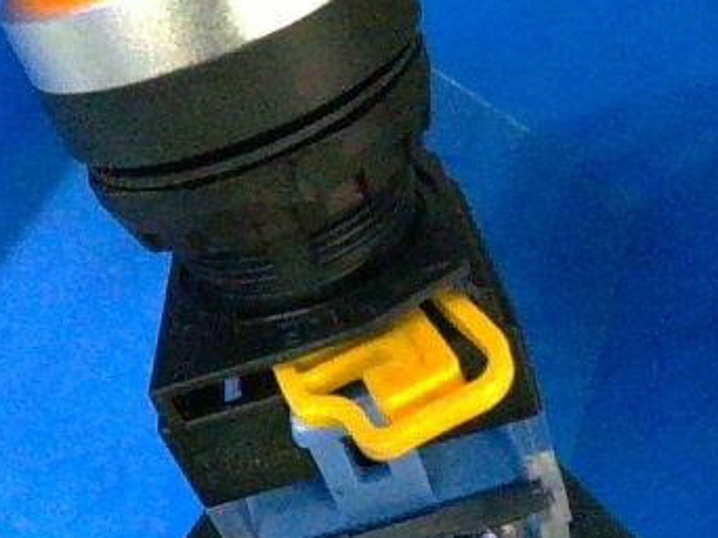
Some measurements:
What's the camera depth reading for the yellow button at pixel (263, 196)?
The yellow button at pixel (263, 196) sits about 6.2 cm away.
What is the distance between the yellow button at pixel (263, 196) and the point at (158, 228), measured point to point?
That's roughly 1.0 cm.
what is distance of the point at (200, 379) to the camera
About 6.8 cm from the camera.
If I'm looking through this camera, how far away is the point at (118, 104)?
6.1 cm from the camera.
The point at (200, 379) from the point at (393, 110), distance?
Just about 2.7 cm.
how far is it the point at (148, 152) to the point at (118, 104)
Around 0.4 cm, point to point.
how far is it the point at (467, 307) to the point at (517, 192)
About 41.2 cm, straight-line.
